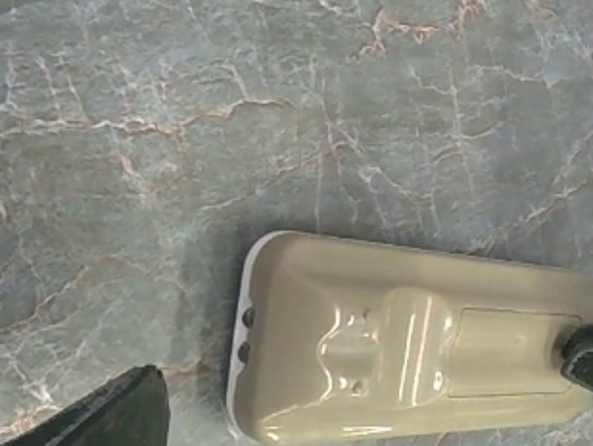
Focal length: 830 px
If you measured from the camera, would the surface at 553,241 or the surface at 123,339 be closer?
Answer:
The surface at 123,339
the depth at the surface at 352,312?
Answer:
7.5 in
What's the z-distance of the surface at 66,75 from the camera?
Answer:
6.7 in
